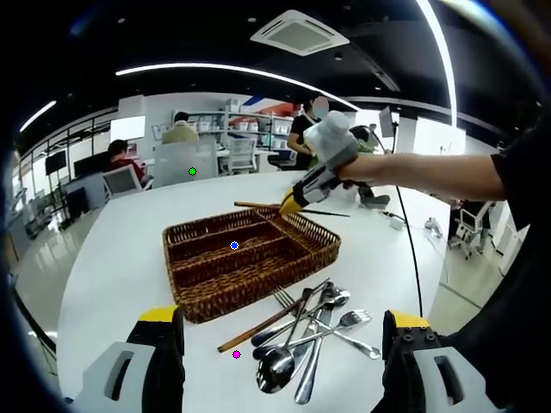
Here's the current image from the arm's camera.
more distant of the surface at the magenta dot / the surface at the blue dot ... The surface at the blue dot
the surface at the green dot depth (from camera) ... 108.1 cm
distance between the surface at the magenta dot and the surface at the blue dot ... 26.5 cm
